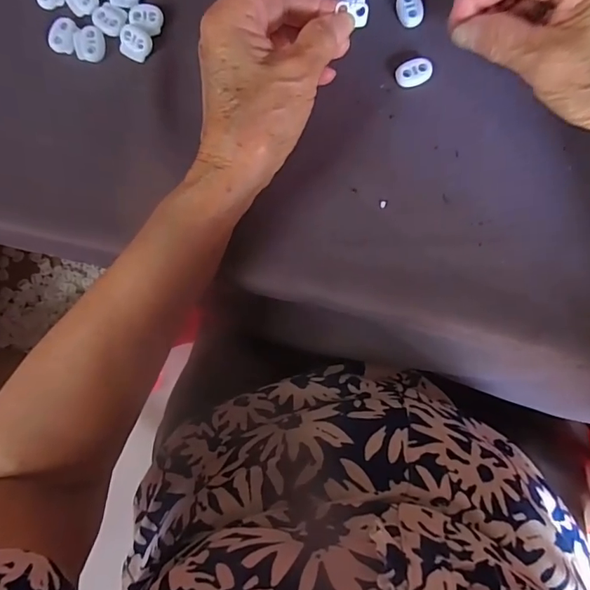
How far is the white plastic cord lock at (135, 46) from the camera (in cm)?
30.4
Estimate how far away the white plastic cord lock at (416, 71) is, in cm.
29.4
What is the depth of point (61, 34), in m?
0.305
